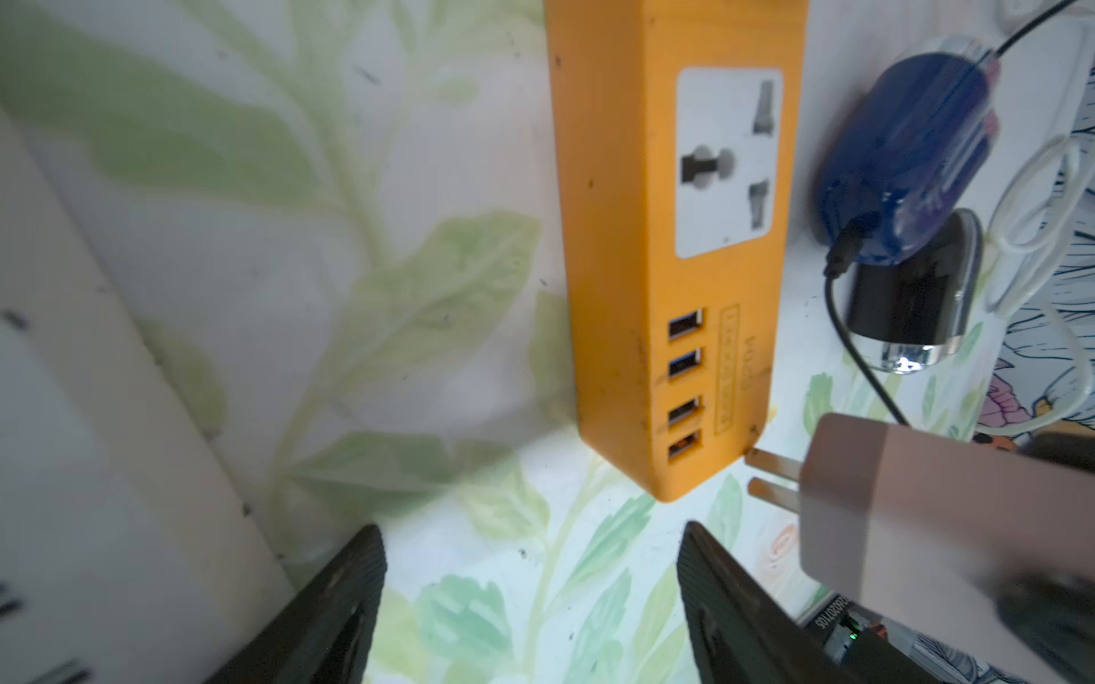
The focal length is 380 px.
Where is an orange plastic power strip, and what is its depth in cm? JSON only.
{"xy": [674, 77], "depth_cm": 7.3}
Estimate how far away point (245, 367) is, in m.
0.075
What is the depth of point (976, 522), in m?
0.078
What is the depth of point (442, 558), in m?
0.108
